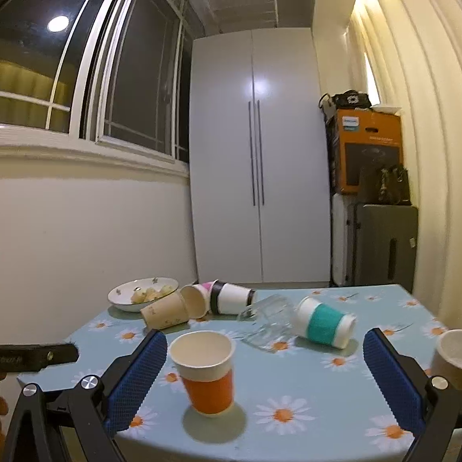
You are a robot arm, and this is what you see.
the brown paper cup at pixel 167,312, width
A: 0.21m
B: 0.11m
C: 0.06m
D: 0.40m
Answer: C: 0.06m
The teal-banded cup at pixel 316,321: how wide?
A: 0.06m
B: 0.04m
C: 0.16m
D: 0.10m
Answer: A: 0.06m
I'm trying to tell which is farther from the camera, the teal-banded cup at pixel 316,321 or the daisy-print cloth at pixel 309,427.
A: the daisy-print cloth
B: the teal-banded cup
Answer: B: the teal-banded cup
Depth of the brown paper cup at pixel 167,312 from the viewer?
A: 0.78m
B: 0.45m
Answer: B: 0.45m
